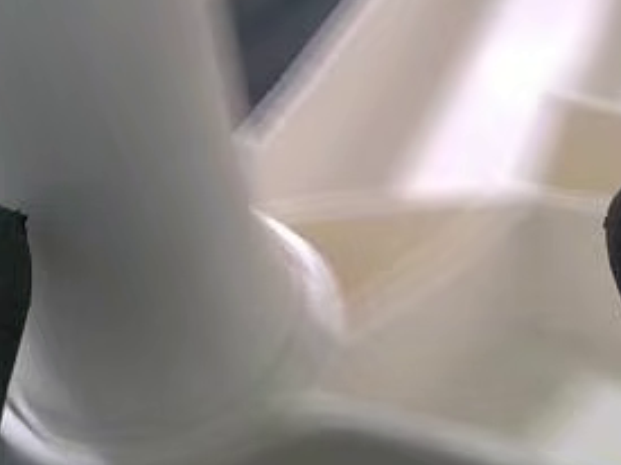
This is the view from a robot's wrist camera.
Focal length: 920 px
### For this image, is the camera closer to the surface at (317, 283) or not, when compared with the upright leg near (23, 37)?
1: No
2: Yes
1: No

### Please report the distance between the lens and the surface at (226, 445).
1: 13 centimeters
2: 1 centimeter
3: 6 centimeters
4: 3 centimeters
1: 13 centimeters

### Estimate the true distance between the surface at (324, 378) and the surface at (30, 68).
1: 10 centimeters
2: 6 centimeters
2: 6 centimeters

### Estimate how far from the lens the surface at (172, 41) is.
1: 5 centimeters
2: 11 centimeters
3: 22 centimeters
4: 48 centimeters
2: 11 centimeters

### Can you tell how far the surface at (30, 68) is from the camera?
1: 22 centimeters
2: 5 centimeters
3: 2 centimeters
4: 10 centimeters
4: 10 centimeters

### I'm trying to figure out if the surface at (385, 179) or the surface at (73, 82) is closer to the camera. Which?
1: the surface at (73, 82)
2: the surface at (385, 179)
1: the surface at (73, 82)

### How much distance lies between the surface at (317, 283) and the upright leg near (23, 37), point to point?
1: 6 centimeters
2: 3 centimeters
1: 6 centimeters

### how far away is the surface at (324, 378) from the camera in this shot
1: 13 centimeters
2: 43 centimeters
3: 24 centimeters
1: 13 centimeters

